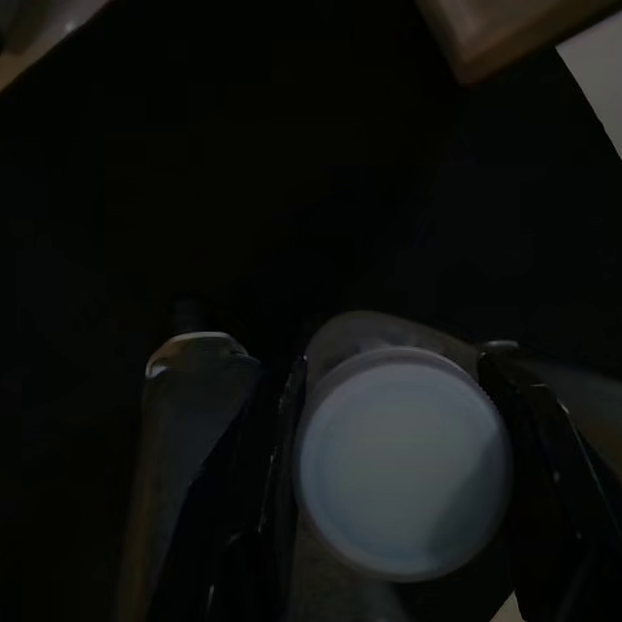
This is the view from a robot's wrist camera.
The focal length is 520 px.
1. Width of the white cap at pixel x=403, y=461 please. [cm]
Probably around 3.4 centimetres.
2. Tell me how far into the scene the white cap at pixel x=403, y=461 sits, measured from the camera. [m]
I'd say 0.082 metres.
